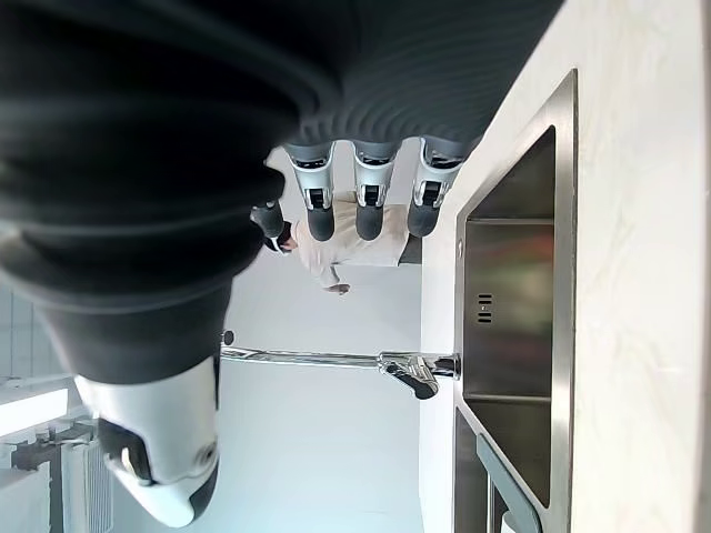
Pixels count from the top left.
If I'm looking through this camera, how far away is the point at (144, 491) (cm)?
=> about 7.7 centimetres
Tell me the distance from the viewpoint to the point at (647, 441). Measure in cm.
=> about 17.5 centimetres
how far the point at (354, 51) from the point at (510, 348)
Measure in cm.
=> about 54.5 centimetres
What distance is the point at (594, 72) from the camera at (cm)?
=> about 23.2 centimetres
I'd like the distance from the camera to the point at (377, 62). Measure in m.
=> about 0.064 metres
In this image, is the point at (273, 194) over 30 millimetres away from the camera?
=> yes
